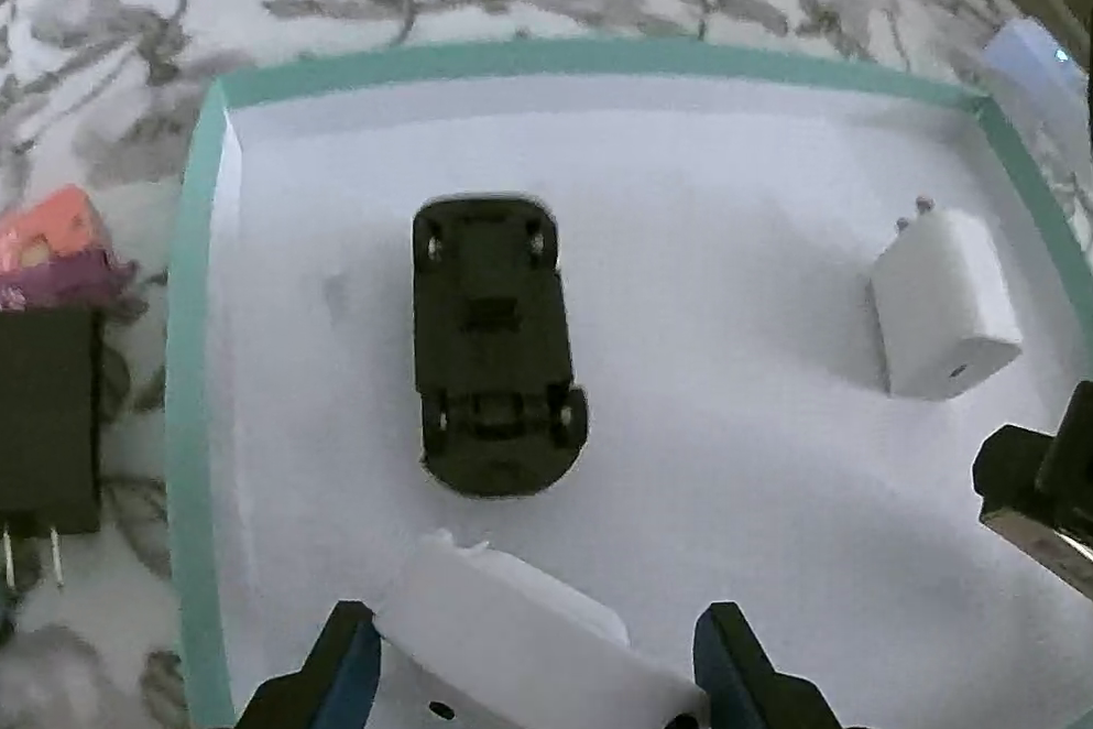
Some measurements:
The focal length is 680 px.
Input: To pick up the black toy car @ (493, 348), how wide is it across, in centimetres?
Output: 3.4 centimetres
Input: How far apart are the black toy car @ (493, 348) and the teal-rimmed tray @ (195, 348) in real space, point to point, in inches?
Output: 2.8 inches
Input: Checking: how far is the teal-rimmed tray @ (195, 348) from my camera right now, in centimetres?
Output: 14.2 centimetres
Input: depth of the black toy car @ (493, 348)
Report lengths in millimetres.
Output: 147 millimetres
